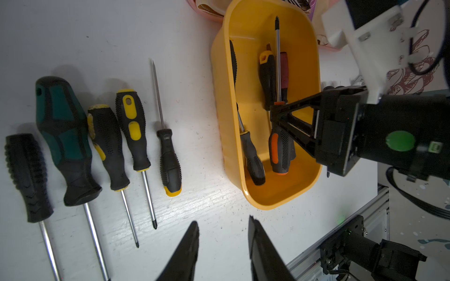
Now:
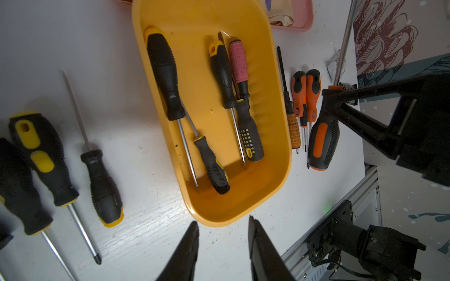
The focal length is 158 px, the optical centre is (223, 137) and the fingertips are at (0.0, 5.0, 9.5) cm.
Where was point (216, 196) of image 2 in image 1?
[253, 186]
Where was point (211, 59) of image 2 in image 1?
[260, 66]
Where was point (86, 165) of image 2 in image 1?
[160, 140]
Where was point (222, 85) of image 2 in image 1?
[266, 89]
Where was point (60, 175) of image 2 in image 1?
[142, 145]
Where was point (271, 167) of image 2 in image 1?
[301, 168]
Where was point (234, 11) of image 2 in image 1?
[288, 28]
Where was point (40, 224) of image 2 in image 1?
[123, 183]
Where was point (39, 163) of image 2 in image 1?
[132, 131]
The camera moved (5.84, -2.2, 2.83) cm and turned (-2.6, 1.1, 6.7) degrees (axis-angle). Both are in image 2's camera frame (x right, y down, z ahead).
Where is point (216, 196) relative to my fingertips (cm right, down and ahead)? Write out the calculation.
Same point in image 1: (253, 186)
Lens distortion: small
With the camera's turn undone = (253, 186) rotated by (2.6, -1.1, -6.7) degrees = (255, 175)
Disparity in x = 255 − 216 = 39 px
Pixels from centre = 255 − 223 = 32 px
Depth = (focal length × move right − pixels from centre × move ahead) ÷ disparity = (158 × 5.84 − 32 × 2.83) ÷ 39 = (922.72 − 90.56) ÷ 39 = 832.16 ÷ 39 = 21.3 cm
Right of the camera ≈ -1.0 cm
Down from the camera ≈ 7.4 cm
Offset = (right, down, depth) − fingertips = (-1.0, 7.4, 21.3) − (0.0, 5.0, 9.5) = (-1.0, 2.4, 11.8) cm
Is that point where the fingertips would close? no
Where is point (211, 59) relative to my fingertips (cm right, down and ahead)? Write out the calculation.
Same point in image 1: (260, 66)
Lens distortion: small
With the camera's turn undone = (260, 66) rotated by (2.6, -1.1, -6.7) degrees = (249, 54)
Disparity in x = 249 − 211 = 38 px
Pixels from centre = 249 − 223 = 26 px
Depth = (focal length × move right − pixels from centre × move ahead) ÷ disparity = (158 × 5.84 − 26 × 2.83) ÷ 38 = (922.72 − 73.58) ÷ 38 = 849.14 ÷ 38 = 22.3 cm
Right of the camera ≈ -1.8 cm
Down from the camera ≈ -10.4 cm
Offset = (right, down, depth) − fingertips = (-1.8, -10.4, 22.3) − (0.0, 5.0, 9.5) = (-1.8, -15.4, 12.8) cm
Is that point where the fingertips would close? no
